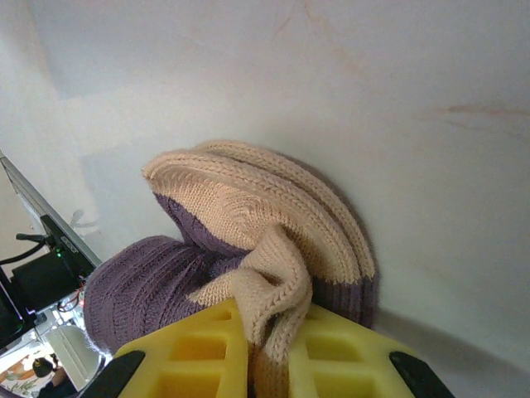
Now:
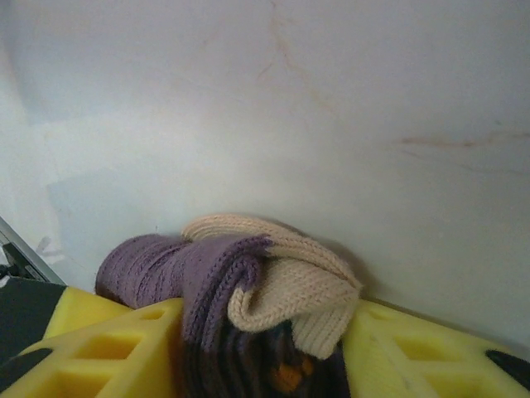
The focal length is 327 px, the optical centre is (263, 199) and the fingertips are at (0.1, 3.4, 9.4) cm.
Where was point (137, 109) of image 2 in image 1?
[149, 78]
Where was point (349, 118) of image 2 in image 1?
[379, 83]
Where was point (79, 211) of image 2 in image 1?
[103, 186]
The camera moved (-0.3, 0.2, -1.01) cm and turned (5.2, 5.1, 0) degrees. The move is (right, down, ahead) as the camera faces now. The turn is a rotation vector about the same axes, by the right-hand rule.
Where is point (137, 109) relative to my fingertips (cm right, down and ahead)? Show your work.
Match in image 1: (149, 78)
Lens distortion: small
Corrected for the turn = (149, 78) rotated by (-5.2, -5.1, 0) degrees = (119, 107)
Parallax in x = 119 - 137 = -18 px
Pixels from centre = 119 - 263 = -144 px
Depth = (focal length · move right - pixels from centre · move ahead) / parallax = (327 · (-0.3) - (-144) · (-1.01)) / (-18) = (-98.1 - 145.44) / (-18) = -243.54 / (-18) = 13.5 cm
Right of the camera = (x - centre x) · depth / focal length = (137 - 263) · 13.5 / 327 = -5.2 cm
Down from the camera = (y - centre y) · depth / focal length = (109 - 199) · 13.5 / 327 = -3.7 cm
From the fingertips = (right, down, depth) - fingertips = (-5.2, -3.7, 13.5) - (0.1, 3.4, 9.4) = (-5.3, -7.1, 4.1) cm
Would closing now pinch that exact spot? no
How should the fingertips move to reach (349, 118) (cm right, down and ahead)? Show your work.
Match in image 1: (379, 83)
Lens distortion: small
Corrected for the turn = (379, 83) rotated by (-5.2, -5.1, 0) degrees = (345, 118)
Parallax in x = 345 - 349 = -4 px, too small to triangulate
Depth ≈ 7.7 cm
Right of the camera = (x - centre x) · depth / focal length = (349 - 263) · 7.7 / 327 = 2.0 cm
Down from the camera = (y - centre y) · depth / focal length = (118 - 199) · 7.7 / 327 = -1.9 cm
From the fingertips = (right, down, depth) - fingertips = (2.0, -1.9, 7.7) - (0.1, 3.4, 9.4) = (1.9, -5.3, -1.7) cm
Would closing now pinch that exact spot? no
